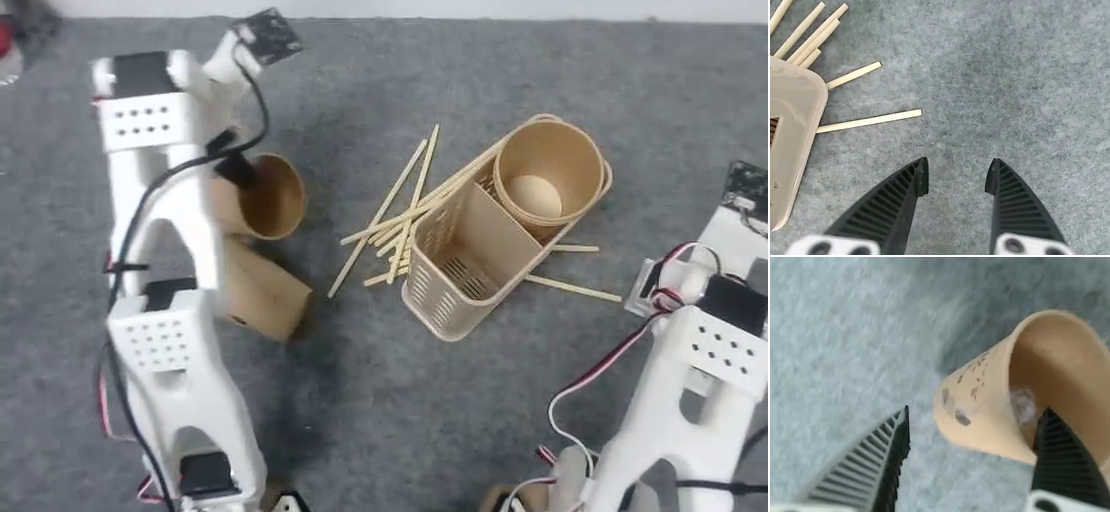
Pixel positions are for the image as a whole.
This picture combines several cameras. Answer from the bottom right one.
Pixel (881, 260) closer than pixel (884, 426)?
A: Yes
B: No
B
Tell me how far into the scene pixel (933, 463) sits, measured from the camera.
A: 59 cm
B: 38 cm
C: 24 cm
C
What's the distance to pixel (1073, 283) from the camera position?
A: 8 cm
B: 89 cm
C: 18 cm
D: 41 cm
C
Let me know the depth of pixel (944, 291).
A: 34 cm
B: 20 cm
B
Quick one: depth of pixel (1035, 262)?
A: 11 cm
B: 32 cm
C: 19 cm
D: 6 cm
C
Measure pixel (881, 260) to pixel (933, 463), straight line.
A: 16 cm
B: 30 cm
A
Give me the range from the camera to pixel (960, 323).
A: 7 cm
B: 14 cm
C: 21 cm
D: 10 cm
C
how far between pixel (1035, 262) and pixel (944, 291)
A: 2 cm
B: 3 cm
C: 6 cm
C
